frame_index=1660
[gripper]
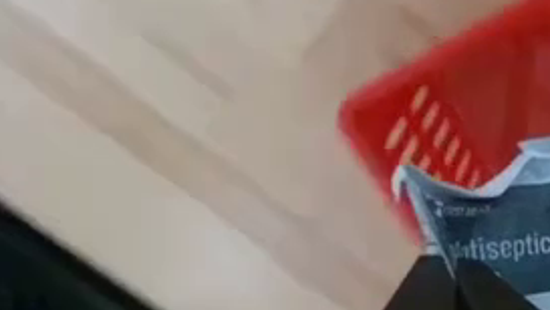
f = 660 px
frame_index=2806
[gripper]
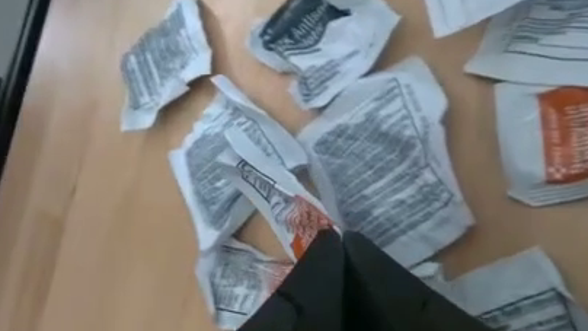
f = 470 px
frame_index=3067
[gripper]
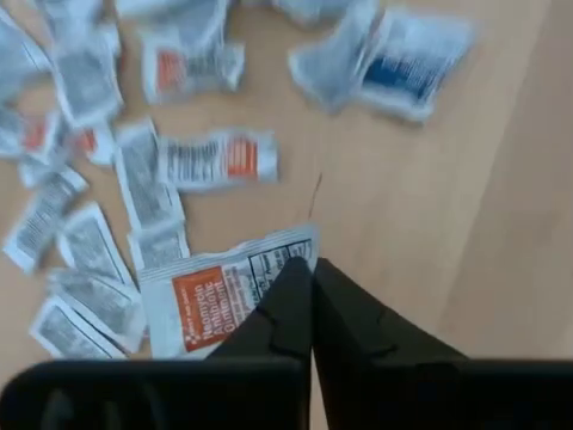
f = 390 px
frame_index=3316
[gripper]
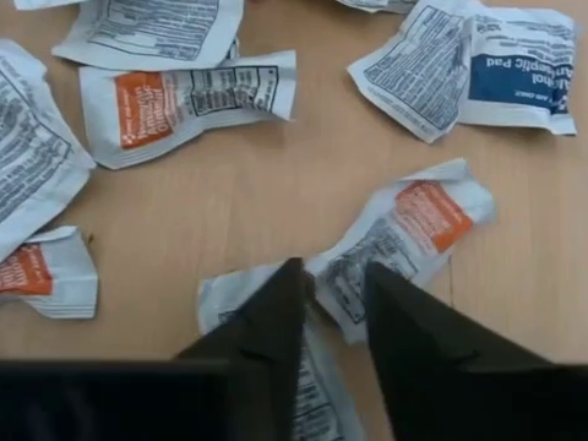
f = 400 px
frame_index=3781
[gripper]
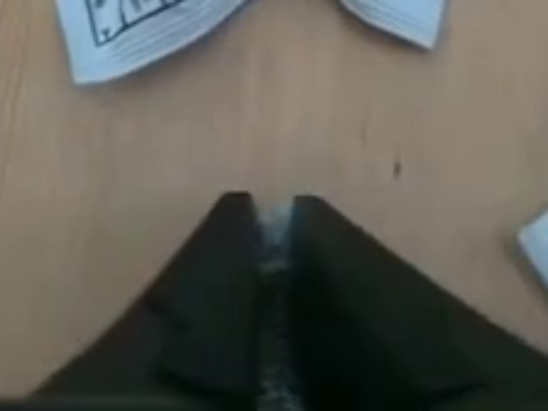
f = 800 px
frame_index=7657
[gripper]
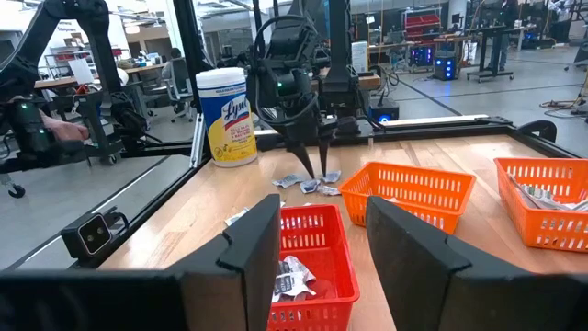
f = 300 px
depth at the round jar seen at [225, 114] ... 69.1cm
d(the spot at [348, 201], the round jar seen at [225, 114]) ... 38.0cm
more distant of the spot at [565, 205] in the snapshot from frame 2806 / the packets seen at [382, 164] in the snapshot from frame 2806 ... The packets seen at [382, 164] in the snapshot from frame 2806
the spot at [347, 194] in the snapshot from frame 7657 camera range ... 45.2cm
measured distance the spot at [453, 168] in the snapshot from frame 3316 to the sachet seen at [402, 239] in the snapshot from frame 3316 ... 3.0cm
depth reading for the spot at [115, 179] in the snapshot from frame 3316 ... 10.8cm
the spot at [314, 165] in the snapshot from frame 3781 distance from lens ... 9.7cm
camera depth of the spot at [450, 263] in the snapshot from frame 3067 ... 18.6cm
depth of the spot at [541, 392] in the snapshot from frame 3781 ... 6.2cm
